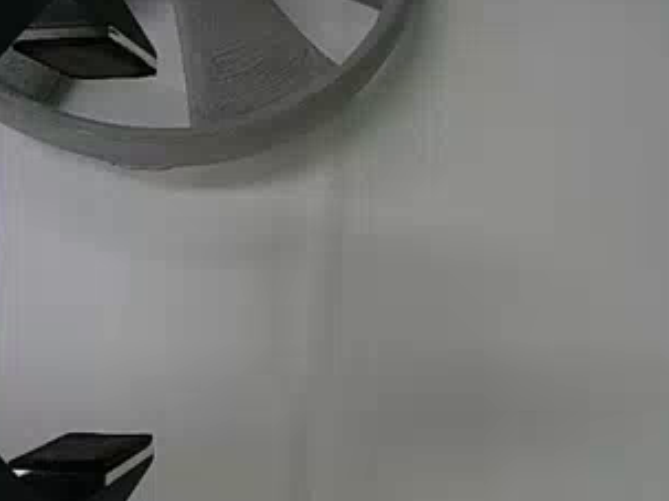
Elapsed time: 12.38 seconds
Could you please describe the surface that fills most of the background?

It is a plain, smooth, pale grey or whitish surface.

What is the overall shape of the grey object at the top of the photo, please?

Round, with spokes

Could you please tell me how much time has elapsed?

The elapsed time is 12.38 seconds.

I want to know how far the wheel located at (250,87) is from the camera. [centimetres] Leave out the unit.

27.7

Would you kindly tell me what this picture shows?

A grey, spoked, wheel-like object is partly visible at the top left against a plain pale surface, with two dark gripper fingers at the left edge.

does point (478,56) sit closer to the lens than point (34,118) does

no

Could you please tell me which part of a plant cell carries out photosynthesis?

The chloroplast

